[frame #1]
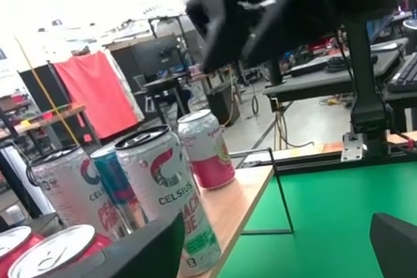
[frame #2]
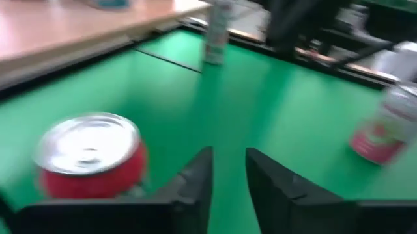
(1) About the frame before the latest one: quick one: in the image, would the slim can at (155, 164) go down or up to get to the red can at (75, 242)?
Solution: down
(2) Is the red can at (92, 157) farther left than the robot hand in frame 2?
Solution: Yes
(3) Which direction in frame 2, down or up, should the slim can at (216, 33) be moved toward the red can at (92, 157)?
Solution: down
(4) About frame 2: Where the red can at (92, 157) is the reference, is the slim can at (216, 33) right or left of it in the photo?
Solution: right
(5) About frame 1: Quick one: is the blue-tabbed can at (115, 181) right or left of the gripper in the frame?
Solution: left
